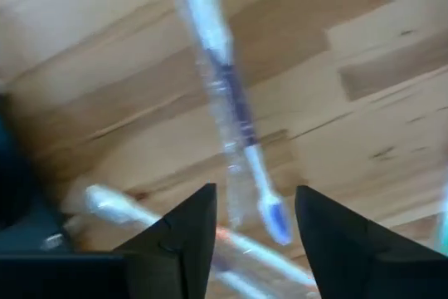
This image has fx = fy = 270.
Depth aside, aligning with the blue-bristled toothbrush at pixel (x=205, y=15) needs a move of 2.5 cm left and 7.7 cm up.
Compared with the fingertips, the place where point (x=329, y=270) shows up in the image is lower.
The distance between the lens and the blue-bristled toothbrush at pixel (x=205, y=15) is 15.4 cm.
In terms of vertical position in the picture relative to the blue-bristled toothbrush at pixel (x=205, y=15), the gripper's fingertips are further down.
